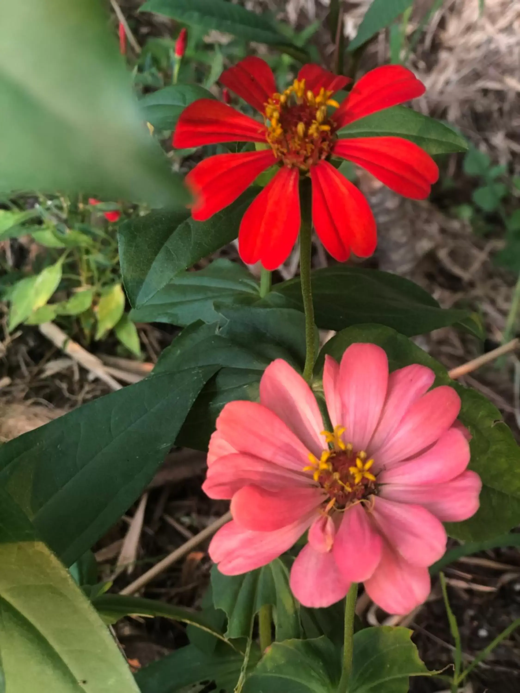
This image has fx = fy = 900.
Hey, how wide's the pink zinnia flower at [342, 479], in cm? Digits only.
5.7

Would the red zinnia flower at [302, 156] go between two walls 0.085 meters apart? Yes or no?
Yes.

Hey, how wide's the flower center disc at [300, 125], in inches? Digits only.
0.7

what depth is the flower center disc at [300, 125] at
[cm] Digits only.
23.0

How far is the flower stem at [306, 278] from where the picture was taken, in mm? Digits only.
207

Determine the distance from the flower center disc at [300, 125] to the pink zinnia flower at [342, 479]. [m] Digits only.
0.090

